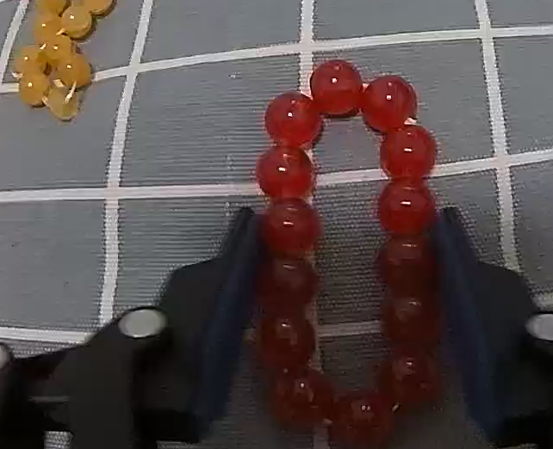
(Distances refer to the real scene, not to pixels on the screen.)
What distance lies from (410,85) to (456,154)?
0.86 inches

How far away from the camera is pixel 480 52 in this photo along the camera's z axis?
0.421 ft

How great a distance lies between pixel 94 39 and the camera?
0.147 metres

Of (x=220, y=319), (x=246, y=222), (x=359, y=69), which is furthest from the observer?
(x=359, y=69)

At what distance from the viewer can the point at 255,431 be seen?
115 millimetres

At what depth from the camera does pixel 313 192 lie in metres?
0.125

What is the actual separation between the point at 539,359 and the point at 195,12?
0.416ft

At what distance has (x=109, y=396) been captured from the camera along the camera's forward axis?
0.069 metres

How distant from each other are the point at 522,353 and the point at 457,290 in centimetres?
1.8

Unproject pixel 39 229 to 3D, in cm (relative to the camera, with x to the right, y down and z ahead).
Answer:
(-6.3, 0.4, 13.2)

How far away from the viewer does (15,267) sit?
5.12 inches

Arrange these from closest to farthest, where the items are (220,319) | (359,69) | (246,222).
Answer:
(220,319)
(246,222)
(359,69)

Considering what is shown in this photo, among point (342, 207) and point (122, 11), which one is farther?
point (122, 11)

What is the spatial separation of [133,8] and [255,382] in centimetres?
11.1

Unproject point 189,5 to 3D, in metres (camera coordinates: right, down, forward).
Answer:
(-0.027, -0.063, 0.145)

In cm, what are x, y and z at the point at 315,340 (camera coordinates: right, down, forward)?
(0.8, 2.6, 11.6)

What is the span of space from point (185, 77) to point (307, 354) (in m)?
0.078

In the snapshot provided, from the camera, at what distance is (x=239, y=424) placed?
4.54 inches

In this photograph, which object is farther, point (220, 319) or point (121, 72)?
point (121, 72)

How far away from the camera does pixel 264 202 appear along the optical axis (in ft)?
0.415

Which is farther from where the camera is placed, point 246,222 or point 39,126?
point 39,126

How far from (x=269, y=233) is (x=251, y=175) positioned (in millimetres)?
20

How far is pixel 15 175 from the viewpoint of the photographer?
0.137m
